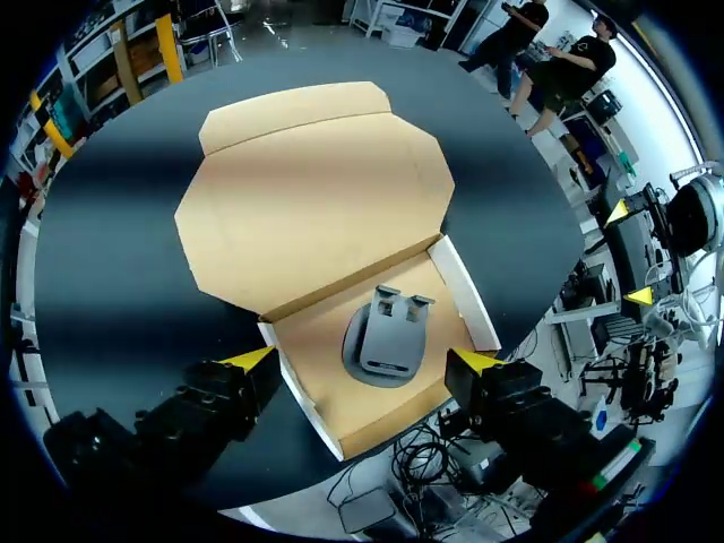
Query: With the gripper opened to 4.8 inches, will the stand fit between the fingers?
Result: yes
Query: Of the stand and the lid, which is a longer way from the camera?
Result: the stand
Query: What's the as-the-crow-flies distance from the lid at (310, 192) to the stand at (391, 338)?
Result: 5.7 inches
